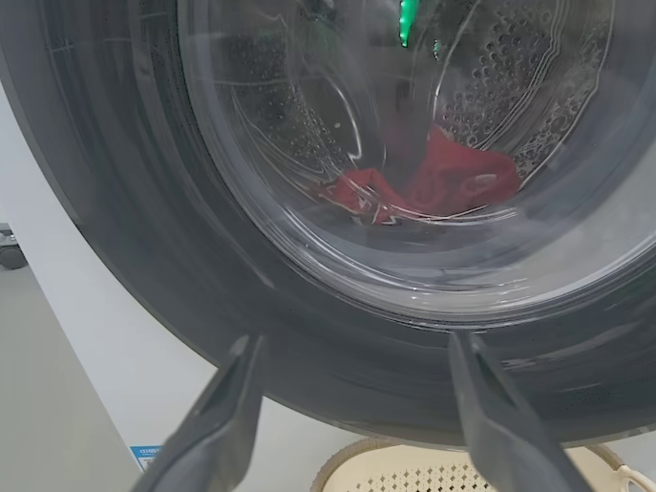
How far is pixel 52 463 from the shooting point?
54.9 cm

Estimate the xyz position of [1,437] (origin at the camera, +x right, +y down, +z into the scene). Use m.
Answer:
(-0.405, 0.237, 0.581)

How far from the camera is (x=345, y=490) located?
15.18 inches

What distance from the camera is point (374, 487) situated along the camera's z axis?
396 mm

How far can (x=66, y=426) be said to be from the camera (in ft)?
1.936

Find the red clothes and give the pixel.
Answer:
(436, 182)

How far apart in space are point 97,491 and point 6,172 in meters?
0.409

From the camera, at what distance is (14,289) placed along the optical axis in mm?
819

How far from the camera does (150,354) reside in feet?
1.149

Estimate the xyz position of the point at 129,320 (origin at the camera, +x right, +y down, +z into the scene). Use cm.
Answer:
(-13.8, 5.2, 33.1)

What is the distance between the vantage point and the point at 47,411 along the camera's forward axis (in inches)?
24.06

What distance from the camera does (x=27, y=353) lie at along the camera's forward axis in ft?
2.283
